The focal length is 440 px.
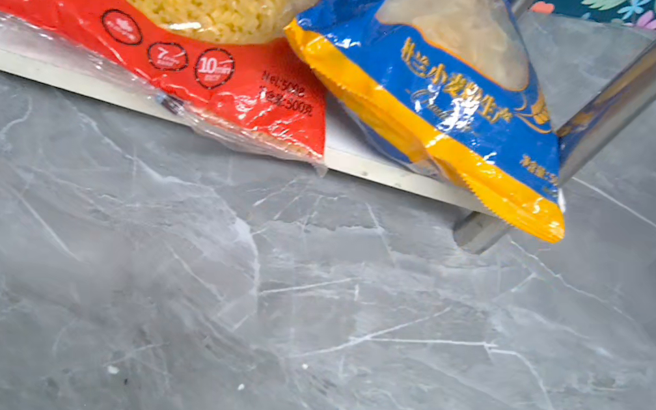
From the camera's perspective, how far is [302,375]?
0.251 meters

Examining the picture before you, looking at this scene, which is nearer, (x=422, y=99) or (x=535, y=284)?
(x=422, y=99)

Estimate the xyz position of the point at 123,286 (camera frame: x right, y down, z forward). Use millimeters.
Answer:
(-121, 45, 237)

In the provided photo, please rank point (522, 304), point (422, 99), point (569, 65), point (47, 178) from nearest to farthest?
point (422, 99)
point (47, 178)
point (522, 304)
point (569, 65)

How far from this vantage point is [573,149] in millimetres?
267

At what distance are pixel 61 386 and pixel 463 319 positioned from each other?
24.7cm

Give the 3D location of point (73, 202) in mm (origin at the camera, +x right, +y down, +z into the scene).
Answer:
(-163, -1, 251)

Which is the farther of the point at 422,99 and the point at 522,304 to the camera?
the point at 522,304

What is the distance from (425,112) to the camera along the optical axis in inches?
9.05

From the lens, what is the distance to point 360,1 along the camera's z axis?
21.4cm

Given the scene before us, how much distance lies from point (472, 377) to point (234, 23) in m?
0.242

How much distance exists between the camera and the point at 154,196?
0.275 metres

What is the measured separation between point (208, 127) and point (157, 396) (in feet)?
0.439

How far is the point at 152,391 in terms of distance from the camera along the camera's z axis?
215mm

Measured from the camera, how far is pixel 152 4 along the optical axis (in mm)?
222

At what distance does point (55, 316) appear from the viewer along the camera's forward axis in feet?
0.703

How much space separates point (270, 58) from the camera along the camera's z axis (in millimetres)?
229

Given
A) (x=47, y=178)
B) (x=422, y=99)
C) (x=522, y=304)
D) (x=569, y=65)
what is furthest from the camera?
(x=569, y=65)

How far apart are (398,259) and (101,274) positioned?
0.197m

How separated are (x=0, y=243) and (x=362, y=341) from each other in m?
0.224

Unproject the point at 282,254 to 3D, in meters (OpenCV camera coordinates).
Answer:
(-0.033, 0.031, 0.288)

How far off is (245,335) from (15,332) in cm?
12.5

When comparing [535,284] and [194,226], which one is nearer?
[194,226]
